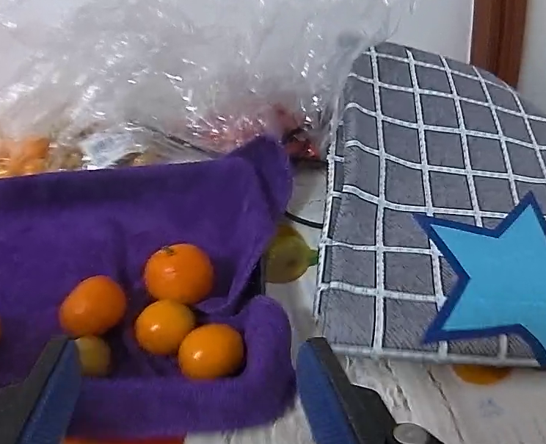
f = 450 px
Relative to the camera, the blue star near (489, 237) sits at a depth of 30.5 centimeters.
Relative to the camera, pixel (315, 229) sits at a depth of 35.5 centimeters.
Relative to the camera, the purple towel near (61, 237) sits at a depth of 33.7 centimeters.
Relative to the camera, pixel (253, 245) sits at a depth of 28.9 centimeters.
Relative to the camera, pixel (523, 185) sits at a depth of 33.7 centimeters.
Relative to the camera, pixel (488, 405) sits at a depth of 22.7 centimeters.
